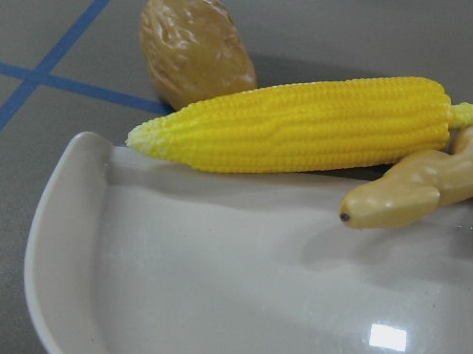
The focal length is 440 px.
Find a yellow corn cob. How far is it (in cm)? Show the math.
Location: (353, 123)
Edge pixels: (300, 83), (306, 170)
Span in the image = √((306 - 300)² + (170 - 83)²) = 87 px
True span ≈ 4.7 cm
Depth = focal length × true span / span in the image = 440 × 4.7 / 87 = 23.8 cm
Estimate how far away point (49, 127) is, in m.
0.26
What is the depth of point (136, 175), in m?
0.25
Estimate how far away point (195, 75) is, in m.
0.25
